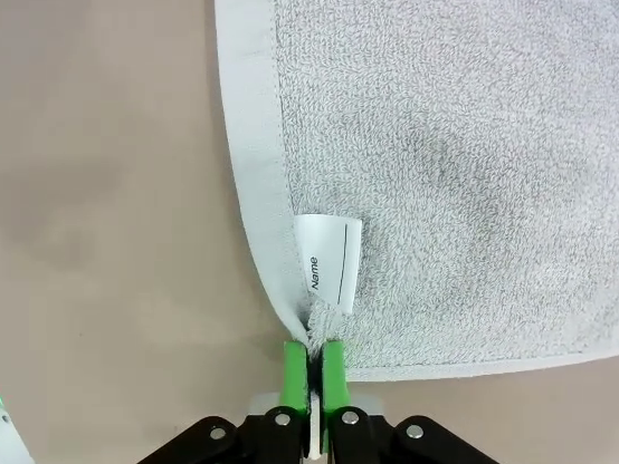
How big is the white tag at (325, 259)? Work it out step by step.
Real size: about 3.2 cm
Edge pixels: (323, 300), (328, 215)
Apparent size = sqrt((328 - 323)^2 + (300 - 215)^2) = 85 px
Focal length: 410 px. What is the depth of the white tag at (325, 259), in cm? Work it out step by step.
Depth = focal length * real size / apparent size = 410 * 3.2 / 85 = 15.4 cm
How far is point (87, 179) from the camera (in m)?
0.139
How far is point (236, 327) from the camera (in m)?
0.162
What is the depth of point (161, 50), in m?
0.120
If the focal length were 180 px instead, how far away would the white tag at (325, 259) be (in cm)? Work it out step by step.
Depth = focal length * real size / apparent size = 180 * 3.2 / 85 = 6.8 cm
